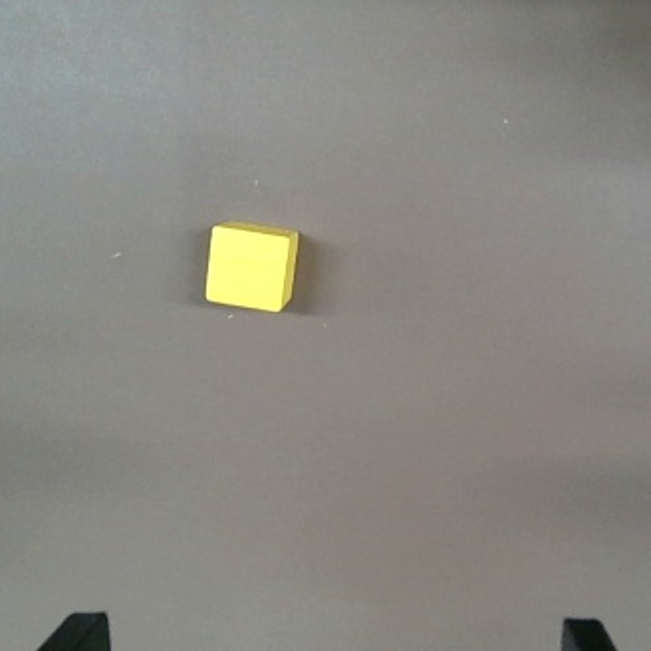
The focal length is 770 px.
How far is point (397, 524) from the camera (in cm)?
58.5
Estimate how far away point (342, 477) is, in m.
0.576
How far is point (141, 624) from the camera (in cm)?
60.9
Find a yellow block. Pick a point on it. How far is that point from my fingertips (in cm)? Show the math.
Where the fingertips would meet: pixel (343, 638), depth: about 16.4 cm
Yellow block: pixel (251, 257), depth: about 49.0 cm
Ahead = object depth - fingertip depth = 49.0 - 16.4 = 32.6 cm
Right of the fingertips: about -8.0 cm
Down from the fingertips: about -12.4 cm
Distance = sqrt(ahead^2 + right^2 + down^2) = sqrt(32.6^2 + (-8.0)^2 + (-12.4)^2) = 35.8 cm
